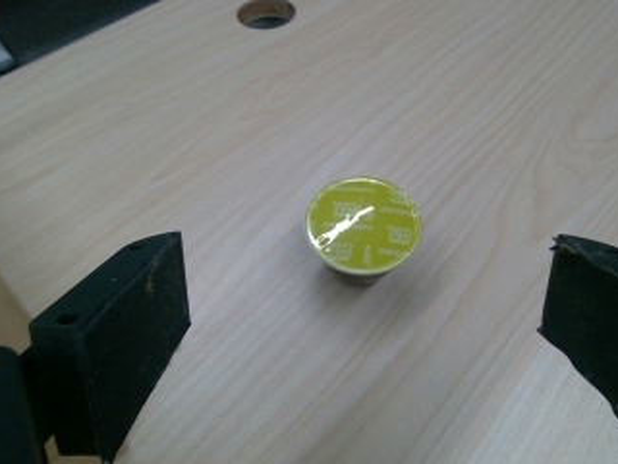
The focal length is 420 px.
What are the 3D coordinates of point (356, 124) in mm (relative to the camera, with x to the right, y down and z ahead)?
(32, -71, 277)

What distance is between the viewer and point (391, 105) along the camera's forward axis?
285 millimetres

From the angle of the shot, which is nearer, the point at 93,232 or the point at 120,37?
the point at 93,232

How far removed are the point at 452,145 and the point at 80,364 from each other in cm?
24.7

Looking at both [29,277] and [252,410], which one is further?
[29,277]

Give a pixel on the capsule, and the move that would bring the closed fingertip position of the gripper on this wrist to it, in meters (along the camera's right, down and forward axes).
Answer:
(364, 229), offset (0.010, -0.009, 0.073)

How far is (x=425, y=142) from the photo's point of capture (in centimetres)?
26.5

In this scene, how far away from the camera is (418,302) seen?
8.14 inches

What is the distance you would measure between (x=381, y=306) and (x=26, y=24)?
1.850m

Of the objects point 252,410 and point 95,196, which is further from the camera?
point 95,196

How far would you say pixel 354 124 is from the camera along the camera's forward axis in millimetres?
277

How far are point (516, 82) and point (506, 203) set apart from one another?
0.370 feet

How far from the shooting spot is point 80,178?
10.36 inches

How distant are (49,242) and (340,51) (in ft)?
0.777

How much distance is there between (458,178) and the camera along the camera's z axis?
0.248 m

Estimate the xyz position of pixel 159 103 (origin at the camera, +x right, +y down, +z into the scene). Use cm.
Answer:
(-10.5, -9.0, 29.8)

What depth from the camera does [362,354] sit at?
19.4 centimetres

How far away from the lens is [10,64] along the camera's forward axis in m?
1.391
